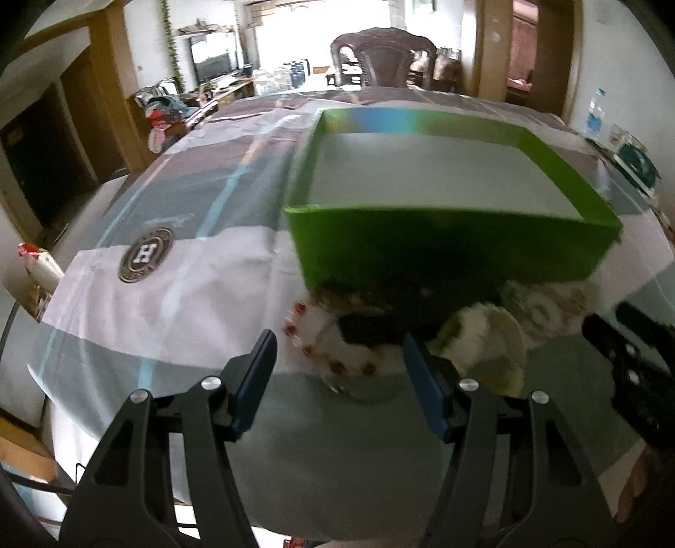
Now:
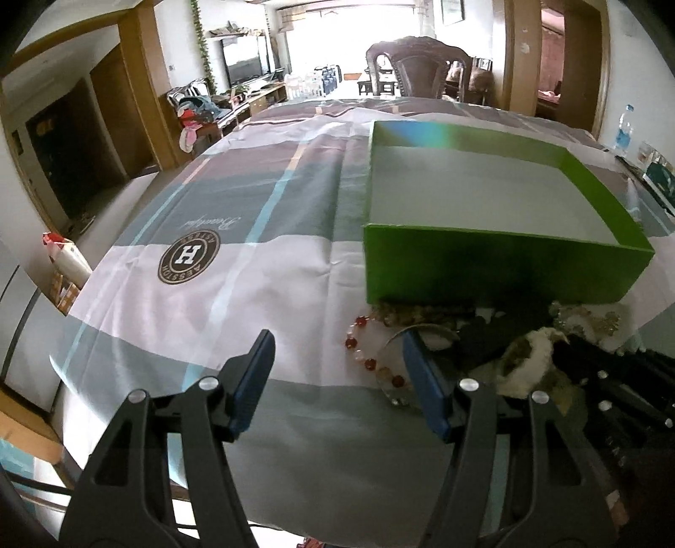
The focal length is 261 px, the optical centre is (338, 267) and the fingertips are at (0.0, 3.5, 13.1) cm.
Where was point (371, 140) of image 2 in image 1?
[315, 128]
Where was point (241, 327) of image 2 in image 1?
[188, 320]
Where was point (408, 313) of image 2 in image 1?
[342, 296]
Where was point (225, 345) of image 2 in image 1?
[174, 338]
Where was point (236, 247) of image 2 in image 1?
[187, 243]
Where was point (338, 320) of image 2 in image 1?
[279, 308]
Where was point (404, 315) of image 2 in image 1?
[338, 298]
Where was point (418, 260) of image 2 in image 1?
[354, 243]
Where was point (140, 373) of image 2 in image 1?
[104, 371]
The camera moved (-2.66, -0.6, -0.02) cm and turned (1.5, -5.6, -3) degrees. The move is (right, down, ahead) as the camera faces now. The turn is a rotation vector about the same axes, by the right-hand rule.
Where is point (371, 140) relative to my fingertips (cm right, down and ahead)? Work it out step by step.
Same point in image 1: (315, 128)
Lens distortion: too large to triangulate
Depth by eye: about 21.9 cm
Right of the camera: about 3.1 cm
Down from the camera: about -11.8 cm
Offset = (right, down, depth) - fingertips = (3.1, -11.8, 21.9) - (0.0, 3.5, 13.1) = (3.1, -15.3, 8.8) cm
Between the fingers? no
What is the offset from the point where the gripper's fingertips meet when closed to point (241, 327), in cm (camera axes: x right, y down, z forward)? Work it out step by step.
Same point in image 1: (188, 320)
Lens distortion: too large to triangulate
Depth by eye: about 18.7 cm
Right of the camera: about -7.5 cm
Down from the camera: about 4.7 cm
Offset = (right, down, depth) - fingertips = (-7.5, 4.7, 18.7) - (0.0, 3.5, 13.1) = (-7.5, 1.2, 5.6) cm
Between the fingers? no
